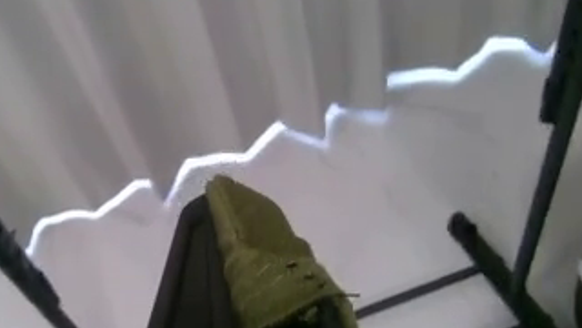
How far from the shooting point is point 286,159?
4.963 feet

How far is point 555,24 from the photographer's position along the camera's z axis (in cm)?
157.4

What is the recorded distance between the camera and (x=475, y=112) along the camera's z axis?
154.2cm

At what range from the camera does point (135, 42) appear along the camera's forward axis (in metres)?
1.226

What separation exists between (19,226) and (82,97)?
15.26 inches

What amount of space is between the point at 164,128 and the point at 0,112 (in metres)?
0.374

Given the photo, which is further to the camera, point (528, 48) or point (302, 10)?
point (528, 48)

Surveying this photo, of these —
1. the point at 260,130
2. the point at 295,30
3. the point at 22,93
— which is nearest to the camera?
the point at 22,93

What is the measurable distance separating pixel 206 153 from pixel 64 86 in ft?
1.333

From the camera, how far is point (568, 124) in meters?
0.867

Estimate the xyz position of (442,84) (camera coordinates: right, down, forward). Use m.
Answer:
(0.372, -0.194, 1.611)

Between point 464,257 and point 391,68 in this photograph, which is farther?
point 391,68

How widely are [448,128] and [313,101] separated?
0.331 meters

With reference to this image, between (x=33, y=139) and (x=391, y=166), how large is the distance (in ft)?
2.730

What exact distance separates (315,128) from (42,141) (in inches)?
25.87

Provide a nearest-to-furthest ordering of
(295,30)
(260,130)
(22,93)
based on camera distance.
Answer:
(22,93) < (295,30) < (260,130)

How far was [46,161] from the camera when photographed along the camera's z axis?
4.293 ft

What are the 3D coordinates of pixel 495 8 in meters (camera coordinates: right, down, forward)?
(0.470, -0.361, 1.547)

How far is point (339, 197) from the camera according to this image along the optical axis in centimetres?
140.7

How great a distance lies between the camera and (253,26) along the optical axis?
1.321m

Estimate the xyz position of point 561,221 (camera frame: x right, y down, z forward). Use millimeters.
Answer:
(529, 121, 1287)

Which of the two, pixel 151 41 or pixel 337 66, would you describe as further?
pixel 337 66

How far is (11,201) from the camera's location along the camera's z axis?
1325 mm
